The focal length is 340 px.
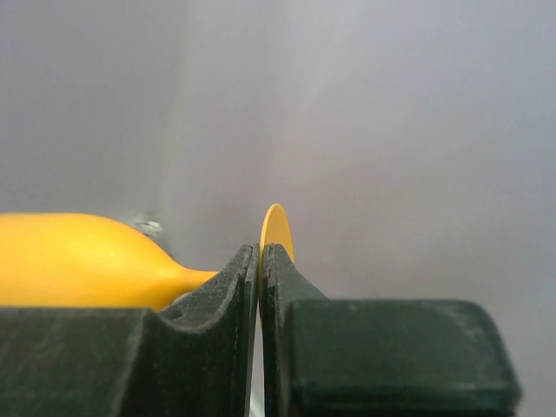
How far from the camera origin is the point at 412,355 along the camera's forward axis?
0.031 metres

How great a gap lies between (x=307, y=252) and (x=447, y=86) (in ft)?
0.676

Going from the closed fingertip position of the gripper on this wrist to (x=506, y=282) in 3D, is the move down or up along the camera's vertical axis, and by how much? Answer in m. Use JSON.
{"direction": "down", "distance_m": 0.029}

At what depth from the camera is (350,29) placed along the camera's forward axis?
27.6 cm

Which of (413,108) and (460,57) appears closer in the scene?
(460,57)

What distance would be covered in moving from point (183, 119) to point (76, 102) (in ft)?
0.481

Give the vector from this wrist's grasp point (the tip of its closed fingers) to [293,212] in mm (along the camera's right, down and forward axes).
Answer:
(24, -16, 225)

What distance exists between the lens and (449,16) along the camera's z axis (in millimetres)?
219

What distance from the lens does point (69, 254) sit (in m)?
0.160

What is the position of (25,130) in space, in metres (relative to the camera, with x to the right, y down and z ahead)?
(-0.321, -0.103, 0.429)

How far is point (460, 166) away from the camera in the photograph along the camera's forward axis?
0.229 metres

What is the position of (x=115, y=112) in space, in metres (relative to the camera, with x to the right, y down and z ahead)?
(-0.235, -0.144, 0.491)

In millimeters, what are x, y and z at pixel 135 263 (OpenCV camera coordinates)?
(-72, 26, 170)

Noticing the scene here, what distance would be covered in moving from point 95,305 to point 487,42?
0.854 ft

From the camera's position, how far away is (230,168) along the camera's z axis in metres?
0.457

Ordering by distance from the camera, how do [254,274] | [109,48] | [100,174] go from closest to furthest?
[254,274] < [109,48] < [100,174]

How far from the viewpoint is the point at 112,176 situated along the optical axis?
57.3 cm

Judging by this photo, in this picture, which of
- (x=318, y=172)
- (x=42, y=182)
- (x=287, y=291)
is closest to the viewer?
(x=287, y=291)

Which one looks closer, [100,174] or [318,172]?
[318,172]

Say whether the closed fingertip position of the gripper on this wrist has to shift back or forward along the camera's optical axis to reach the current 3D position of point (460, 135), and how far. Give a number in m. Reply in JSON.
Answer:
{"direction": "forward", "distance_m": 0.077}

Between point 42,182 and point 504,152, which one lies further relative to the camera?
point 42,182

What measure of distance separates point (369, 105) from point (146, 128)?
39.4cm

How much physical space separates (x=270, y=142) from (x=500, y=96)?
22.7 centimetres

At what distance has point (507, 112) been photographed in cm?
20.3

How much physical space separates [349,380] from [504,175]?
0.227m

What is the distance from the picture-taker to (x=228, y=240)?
50.4 centimetres

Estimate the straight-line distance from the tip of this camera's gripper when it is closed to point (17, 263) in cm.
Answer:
11.0
